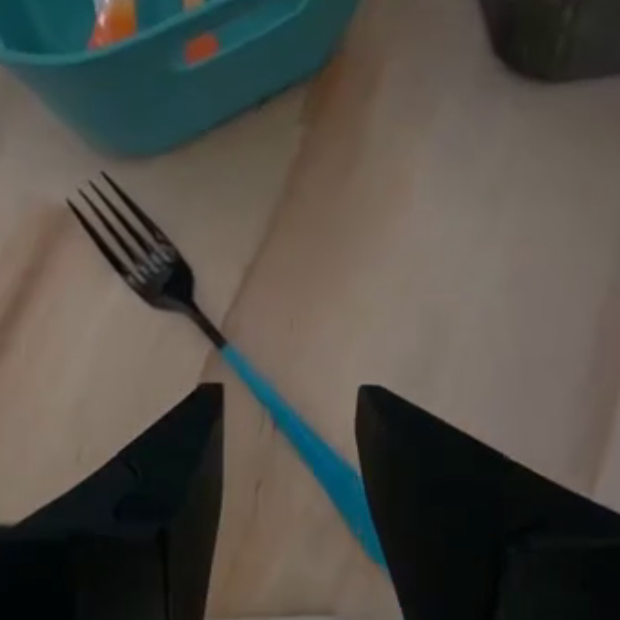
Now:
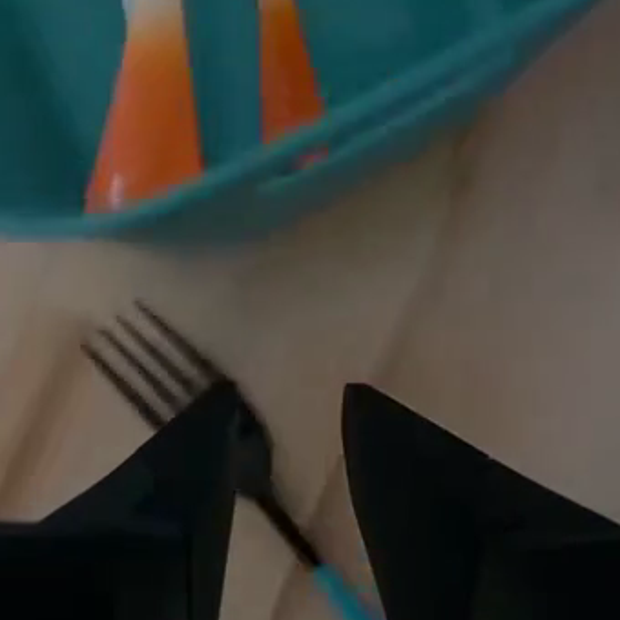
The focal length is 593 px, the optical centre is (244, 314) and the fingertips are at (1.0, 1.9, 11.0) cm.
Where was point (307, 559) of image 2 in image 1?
[218, 344]
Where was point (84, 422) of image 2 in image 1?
[54, 292]
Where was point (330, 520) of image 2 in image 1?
[237, 318]
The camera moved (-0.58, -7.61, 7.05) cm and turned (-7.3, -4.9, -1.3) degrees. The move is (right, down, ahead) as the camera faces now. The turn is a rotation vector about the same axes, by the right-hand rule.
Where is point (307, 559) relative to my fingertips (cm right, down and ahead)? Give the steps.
Match in image 1: (218, 344)
Lens distortion: small
Without the rotation = (218, 344) rotated by (7.3, 4.9, 1.3) degrees = (269, 268)
Disparity in y = 268 - 559 = -291 px
Pixels from centre = 268 - 314 = -46 px
Depth = (focal length * move down - pixels from centre * move ahead) / disparity = (593 * (-7.61) - (-46) * 7.05) / (-291) = (-4512.73 - (-324.3)) / (-291) = -4188.43 / (-291) = 14.4 cm
Right of the camera = (x - centre x) * depth / focal length = (307 - 244) * 14.4 / 593 = 1.5 cm
Down from the camera = (y - centre y) * depth / focal length = (559 - 314) * 14.4 / 593 = 5.9 cm
Offset = (right, down, depth) - fingertips = (1.5, 5.9, 14.4) - (1.0, 1.9, 11.0) = (0.5, 4.0, 3.4) cm
Is that point where the fingertips would close? no
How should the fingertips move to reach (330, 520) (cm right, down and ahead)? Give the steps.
Match in image 1: (237, 318)
Lens distortion: small
Without the rotation = (237, 318) rotated by (7.3, 4.9, 1.3) degrees = (289, 242)
Disparity in y = 242 - 520 = -278 px
Pixels from centre = 242 - 314 = -72 px
Depth = (focal length * move down - pixels from centre * move ahead) / disparity = (593 * (-7.61) - (-72) * 7.05) / (-278) = (-4512.73 - (-507.6)) / (-278) = -4005.13 / (-278) = 14.4 cm
Right of the camera = (x - centre x) * depth / focal length = (330 - 244) * 14.4 / 593 = 2.1 cm
Down from the camera = (y - centre y) * depth / focal length = (520 - 314) * 14.4 / 593 = 5.0 cm
Offset = (right, down, depth) - fingertips = (2.1, 5.0, 14.4) - (1.0, 1.9, 11.0) = (1.1, 3.1, 3.4) cm
Is that point where the fingertips would close? no
